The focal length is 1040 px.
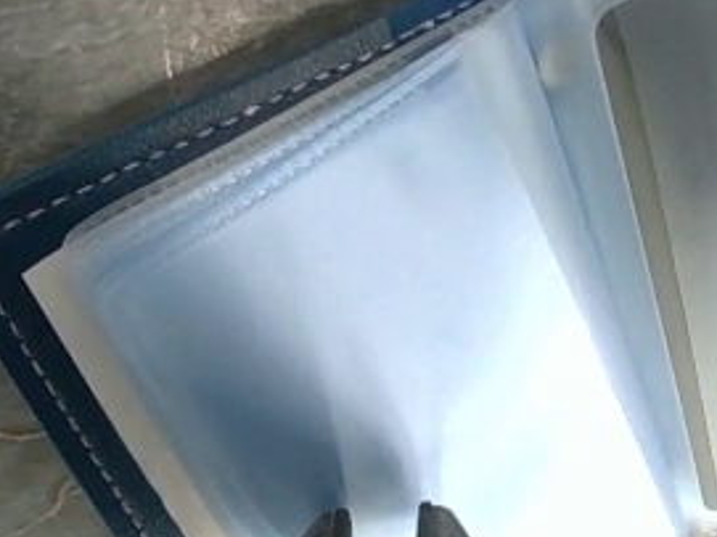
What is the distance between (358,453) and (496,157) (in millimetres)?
45

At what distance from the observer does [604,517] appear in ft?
0.540

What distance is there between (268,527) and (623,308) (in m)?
0.062

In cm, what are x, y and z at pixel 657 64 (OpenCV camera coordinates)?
(4.0, -2.7, 14.3)

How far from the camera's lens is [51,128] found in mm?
123

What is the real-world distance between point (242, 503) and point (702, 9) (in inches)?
3.64

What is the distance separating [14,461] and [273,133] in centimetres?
5.3

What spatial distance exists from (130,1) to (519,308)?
0.065 m

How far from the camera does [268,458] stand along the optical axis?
5.56 inches

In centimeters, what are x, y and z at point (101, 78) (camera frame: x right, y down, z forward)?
(-2.9, -2.1, 12.4)

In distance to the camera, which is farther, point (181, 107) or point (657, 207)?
point (657, 207)

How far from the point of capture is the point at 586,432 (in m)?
0.157

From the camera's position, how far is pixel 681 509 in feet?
0.578

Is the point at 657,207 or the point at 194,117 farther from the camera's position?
the point at 657,207

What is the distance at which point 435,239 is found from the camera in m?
0.139

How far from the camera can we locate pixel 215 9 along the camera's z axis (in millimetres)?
126

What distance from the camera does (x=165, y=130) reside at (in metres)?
0.128

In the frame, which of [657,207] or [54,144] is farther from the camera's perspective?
[657,207]

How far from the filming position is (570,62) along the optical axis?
139 millimetres

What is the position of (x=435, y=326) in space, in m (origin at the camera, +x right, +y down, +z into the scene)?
(0.011, 0.008, 0.143)

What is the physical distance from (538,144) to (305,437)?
5.1 cm
